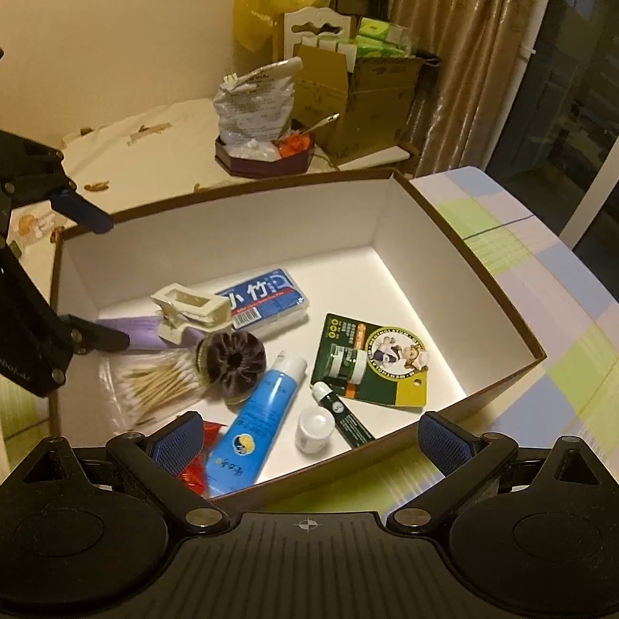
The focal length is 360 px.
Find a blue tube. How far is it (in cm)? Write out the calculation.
Position in the image: (238, 456)
Edges: (236, 417), (275, 436)
Apparent span = √((275 - 236)² + (436 - 417)²) = 43 px
Actual span ≈ 3.6 cm
Distance = focal length · actual span / apparent span = 360 · 3.6 / 43 = 30.1 cm
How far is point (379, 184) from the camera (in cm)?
36.1
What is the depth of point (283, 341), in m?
0.353
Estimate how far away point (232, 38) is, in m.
1.141
